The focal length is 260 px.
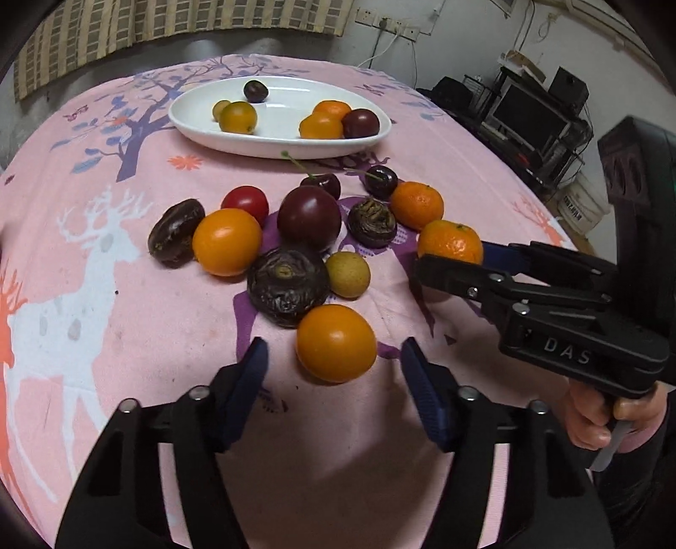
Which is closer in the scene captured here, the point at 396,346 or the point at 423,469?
the point at 423,469

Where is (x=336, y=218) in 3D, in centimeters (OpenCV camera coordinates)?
(0.1, -3.5, 14.9)

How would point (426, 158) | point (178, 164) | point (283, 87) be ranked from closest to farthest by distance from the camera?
1. point (178, 164)
2. point (426, 158)
3. point (283, 87)

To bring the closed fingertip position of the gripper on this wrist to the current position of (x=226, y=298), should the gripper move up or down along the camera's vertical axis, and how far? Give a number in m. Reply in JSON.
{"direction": "up", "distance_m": 0.023}

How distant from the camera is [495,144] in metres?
0.80

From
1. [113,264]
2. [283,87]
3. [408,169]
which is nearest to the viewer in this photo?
[113,264]

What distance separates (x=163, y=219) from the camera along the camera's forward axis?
122mm

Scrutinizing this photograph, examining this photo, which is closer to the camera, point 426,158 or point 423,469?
point 423,469

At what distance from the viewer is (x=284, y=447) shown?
0.316 ft

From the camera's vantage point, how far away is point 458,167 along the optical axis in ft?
0.98

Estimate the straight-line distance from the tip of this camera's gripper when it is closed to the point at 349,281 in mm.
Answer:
35

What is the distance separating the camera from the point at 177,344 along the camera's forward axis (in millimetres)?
111

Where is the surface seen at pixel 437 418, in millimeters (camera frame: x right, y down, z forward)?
(32, 43, 66)

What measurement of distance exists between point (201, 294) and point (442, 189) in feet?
0.81

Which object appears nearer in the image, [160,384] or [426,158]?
[160,384]

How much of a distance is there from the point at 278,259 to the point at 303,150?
0.349 feet

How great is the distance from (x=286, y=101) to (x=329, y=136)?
0.16m

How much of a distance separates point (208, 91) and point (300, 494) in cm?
40.9

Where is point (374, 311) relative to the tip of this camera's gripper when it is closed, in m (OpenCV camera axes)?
(0.023, -0.015, 0.019)

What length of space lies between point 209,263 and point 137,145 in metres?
0.21

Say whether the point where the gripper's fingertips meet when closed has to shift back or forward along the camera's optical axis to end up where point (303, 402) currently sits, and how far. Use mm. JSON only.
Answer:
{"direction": "back", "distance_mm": 19}

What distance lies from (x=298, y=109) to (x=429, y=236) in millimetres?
270

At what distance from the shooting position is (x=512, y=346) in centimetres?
7.7

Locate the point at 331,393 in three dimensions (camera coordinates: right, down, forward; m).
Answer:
(-0.001, 0.056, 0.117)

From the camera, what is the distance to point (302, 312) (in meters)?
0.12

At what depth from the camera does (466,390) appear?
7.1cm

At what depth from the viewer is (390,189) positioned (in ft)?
0.67
